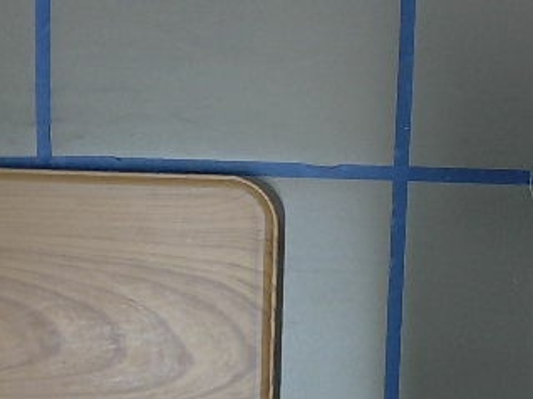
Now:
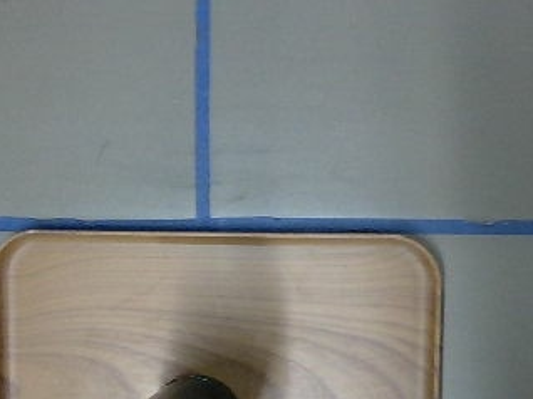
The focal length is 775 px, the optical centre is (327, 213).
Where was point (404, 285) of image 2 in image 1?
[244, 227]
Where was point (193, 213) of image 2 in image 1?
[34, 151]
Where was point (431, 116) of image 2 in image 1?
[273, 59]
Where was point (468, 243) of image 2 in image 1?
[308, 187]
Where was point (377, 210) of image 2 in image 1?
[219, 152]
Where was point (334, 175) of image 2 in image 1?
[176, 115]
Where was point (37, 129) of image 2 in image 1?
out of view
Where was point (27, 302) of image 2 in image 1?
out of view
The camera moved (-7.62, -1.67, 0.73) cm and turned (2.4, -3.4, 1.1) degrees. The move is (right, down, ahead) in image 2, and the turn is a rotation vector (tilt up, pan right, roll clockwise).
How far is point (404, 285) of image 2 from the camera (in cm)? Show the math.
In image 1: (244, 227)
Lens distortion: small
Corrected for the turn = (244, 227) rotated by (-2.4, 3.4, -1.1) degrees = (291, 261)
Parallax in x = 291 - 404 = -113 px
Pixels from centre = 291 - 327 = -36 px
Depth = (focal length * move right - pixels from centre * move ahead) / parallax = (775 * (-7.62) - (-36) * 0.73) / (-113) = (-5905.5 - (-26.28)) / (-113) = -5879.22 / (-113) = 52.0 cm
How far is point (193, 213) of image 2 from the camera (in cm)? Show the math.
In image 1: (34, 151)
Lens distortion: small
Corrected for the turn = (34, 151) rotated by (-2.4, 3.4, -1.1) degrees = (85, 190)
Parallax in x = 85 - 193 = -108 px
Pixels from centre = 85 - 327 = -242 px
Depth = (focal length * move right - pixels from centre * move ahead) / parallax = (775 * (-7.62) - (-242) * 0.73) / (-108) = (-5905.5 - (-176.66)) / (-108) = -5728.84 / (-108) = 53.0 cm
